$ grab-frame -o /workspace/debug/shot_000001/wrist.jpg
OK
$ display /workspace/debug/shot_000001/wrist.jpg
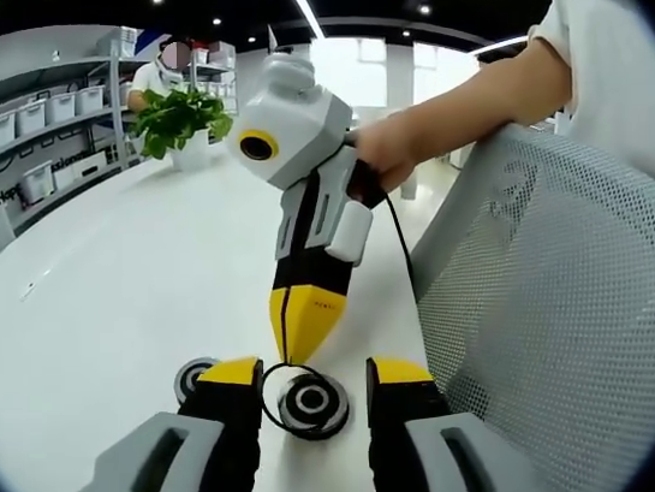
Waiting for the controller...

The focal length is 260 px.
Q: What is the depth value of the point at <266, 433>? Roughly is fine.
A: About 12 cm
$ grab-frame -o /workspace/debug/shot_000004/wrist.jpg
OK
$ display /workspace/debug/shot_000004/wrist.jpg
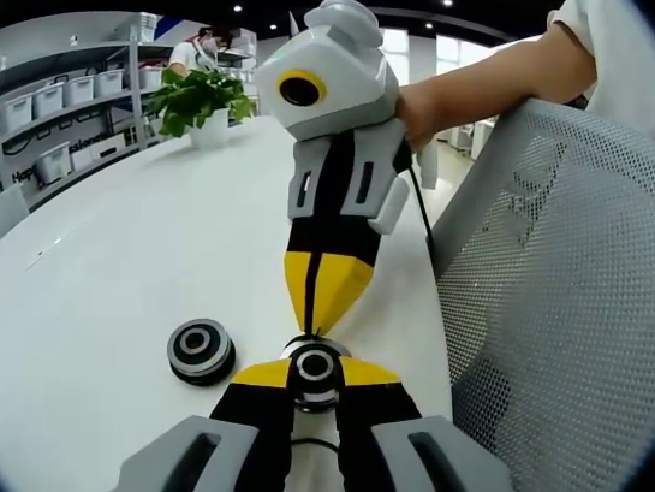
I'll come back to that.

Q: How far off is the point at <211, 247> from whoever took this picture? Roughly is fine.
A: About 25 cm
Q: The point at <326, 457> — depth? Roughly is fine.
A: About 9 cm
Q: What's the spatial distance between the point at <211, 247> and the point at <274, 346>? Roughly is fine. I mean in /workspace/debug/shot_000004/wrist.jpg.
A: About 14 cm
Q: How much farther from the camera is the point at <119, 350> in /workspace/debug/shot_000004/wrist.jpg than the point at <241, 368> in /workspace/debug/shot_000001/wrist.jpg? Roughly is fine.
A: 4 cm
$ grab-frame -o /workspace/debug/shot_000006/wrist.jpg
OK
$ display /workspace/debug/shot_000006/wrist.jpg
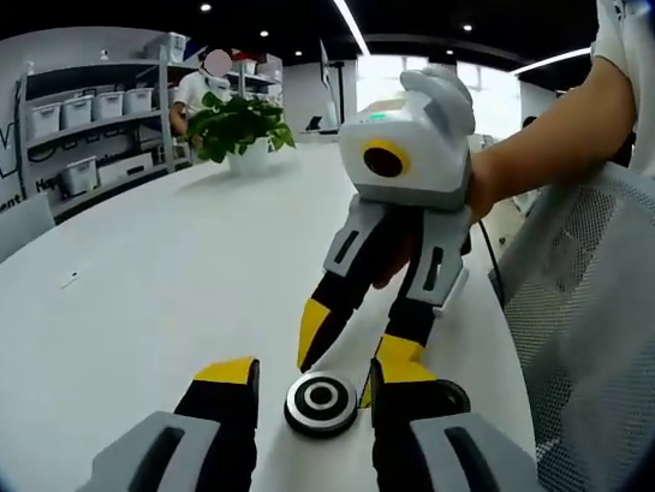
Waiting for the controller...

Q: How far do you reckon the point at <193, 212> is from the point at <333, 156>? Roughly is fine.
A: About 78 cm
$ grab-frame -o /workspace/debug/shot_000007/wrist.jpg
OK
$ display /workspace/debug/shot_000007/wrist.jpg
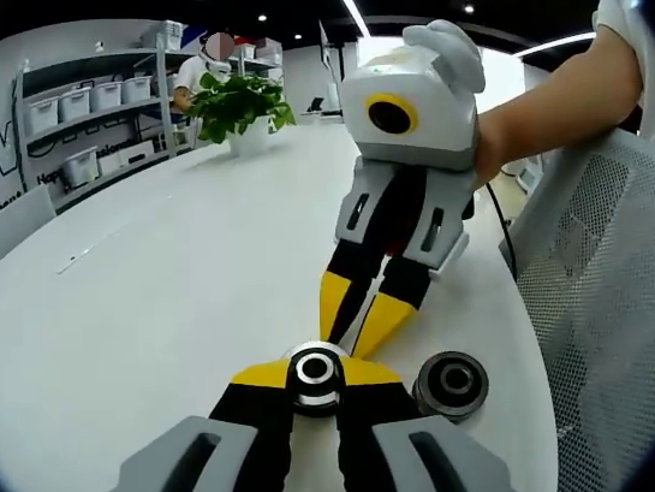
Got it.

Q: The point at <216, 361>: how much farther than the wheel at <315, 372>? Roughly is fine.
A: About 2 cm
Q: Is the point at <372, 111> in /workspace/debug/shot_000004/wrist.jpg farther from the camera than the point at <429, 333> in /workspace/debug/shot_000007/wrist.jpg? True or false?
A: False
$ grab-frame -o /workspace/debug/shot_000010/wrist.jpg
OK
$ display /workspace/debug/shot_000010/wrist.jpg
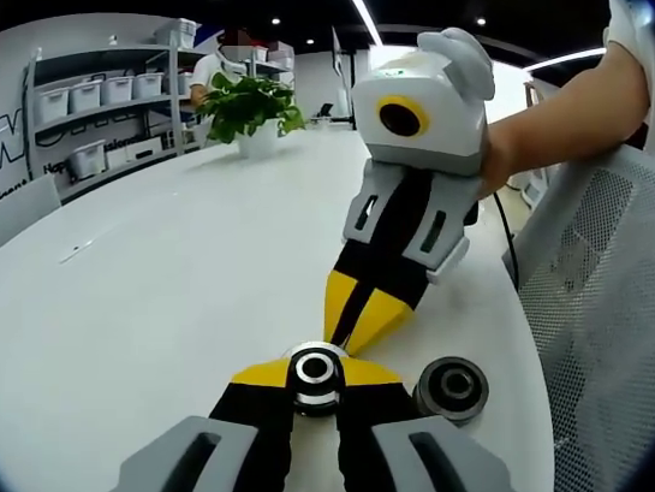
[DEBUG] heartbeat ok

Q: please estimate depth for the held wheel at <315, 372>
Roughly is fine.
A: About 12 cm
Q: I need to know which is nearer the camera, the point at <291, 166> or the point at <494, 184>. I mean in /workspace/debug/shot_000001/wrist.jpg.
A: The point at <291, 166>
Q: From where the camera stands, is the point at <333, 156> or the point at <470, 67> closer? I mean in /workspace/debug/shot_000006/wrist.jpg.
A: The point at <333, 156>
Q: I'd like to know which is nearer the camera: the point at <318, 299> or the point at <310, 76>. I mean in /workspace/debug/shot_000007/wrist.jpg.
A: The point at <318, 299>
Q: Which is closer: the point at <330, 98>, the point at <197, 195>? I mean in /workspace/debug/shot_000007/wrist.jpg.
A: The point at <197, 195>
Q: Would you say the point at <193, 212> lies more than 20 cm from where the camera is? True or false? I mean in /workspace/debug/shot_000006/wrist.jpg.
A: True
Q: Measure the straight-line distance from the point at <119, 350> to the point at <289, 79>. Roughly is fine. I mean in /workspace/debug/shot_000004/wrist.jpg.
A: About 22 cm
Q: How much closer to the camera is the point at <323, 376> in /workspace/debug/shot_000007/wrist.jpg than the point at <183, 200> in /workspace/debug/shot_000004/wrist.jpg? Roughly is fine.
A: 24 cm
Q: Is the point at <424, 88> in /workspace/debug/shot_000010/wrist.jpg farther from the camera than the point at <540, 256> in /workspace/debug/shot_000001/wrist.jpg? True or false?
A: False
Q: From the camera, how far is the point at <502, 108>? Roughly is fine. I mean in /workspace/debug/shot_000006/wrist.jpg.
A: About 380 cm
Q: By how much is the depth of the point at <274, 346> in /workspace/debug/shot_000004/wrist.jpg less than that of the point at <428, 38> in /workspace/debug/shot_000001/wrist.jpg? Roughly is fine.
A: 348 cm
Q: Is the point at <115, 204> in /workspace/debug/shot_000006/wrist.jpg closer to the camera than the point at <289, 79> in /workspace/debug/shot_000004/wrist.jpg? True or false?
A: False
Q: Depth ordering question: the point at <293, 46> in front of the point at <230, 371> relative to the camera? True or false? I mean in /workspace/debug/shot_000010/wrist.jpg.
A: False
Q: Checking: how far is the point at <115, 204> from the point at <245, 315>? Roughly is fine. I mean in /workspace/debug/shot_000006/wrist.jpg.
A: About 81 cm
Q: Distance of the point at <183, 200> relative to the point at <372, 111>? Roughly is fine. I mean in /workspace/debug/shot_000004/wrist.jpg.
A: About 35 cm
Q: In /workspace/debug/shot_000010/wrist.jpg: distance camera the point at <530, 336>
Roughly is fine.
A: About 14 cm
